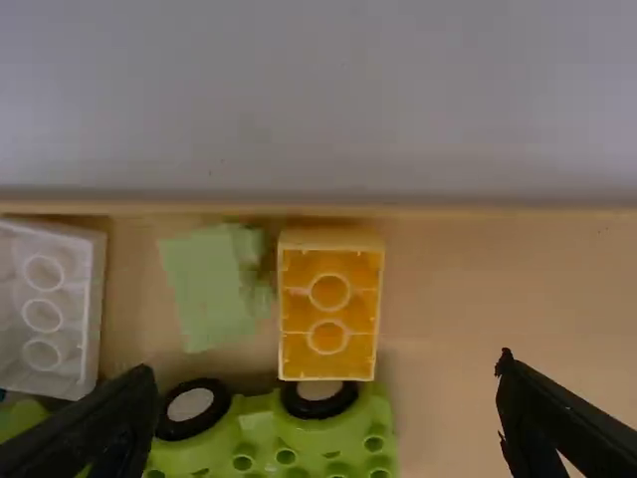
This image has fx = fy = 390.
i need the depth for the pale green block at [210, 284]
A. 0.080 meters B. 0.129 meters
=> B. 0.129 meters
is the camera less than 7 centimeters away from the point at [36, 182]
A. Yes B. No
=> B. No
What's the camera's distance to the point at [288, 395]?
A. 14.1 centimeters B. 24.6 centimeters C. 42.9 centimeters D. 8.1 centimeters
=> A. 14.1 centimeters
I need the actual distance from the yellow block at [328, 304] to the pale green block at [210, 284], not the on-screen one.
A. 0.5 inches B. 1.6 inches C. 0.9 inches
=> B. 1.6 inches
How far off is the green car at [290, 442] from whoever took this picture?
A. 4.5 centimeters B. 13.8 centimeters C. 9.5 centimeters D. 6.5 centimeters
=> B. 13.8 centimeters
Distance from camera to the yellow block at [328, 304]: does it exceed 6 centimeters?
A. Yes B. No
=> A. Yes
